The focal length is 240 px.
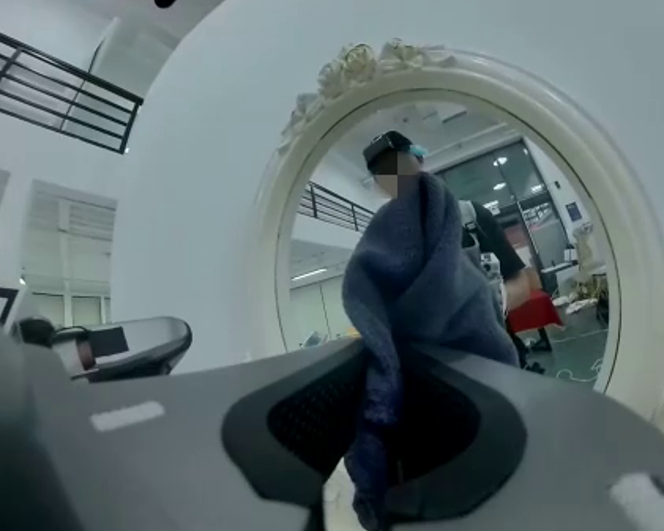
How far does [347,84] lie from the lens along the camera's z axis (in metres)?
0.285

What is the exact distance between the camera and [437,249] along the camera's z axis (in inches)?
3.65

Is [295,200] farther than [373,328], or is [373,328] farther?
[295,200]

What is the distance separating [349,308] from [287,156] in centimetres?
32.6

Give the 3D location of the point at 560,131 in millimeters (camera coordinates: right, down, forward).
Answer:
(221, -125, 142)

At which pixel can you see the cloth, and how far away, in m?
(420, 263), 0.095 m

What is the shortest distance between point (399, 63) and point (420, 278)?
31.0cm

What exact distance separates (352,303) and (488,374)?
58mm

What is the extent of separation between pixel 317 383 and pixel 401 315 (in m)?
0.043

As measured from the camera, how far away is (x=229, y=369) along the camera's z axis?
8.3 cm

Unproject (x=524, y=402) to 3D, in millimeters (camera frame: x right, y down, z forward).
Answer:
(50, 41, 50)

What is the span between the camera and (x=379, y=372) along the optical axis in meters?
0.096

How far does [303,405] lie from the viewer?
7.5cm

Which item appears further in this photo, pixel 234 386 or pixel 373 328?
pixel 373 328

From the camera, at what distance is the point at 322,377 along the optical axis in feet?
0.266

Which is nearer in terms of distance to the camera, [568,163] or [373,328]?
[373,328]

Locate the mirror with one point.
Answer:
(546, 226)

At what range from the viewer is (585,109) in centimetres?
12.0

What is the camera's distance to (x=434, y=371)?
81 millimetres
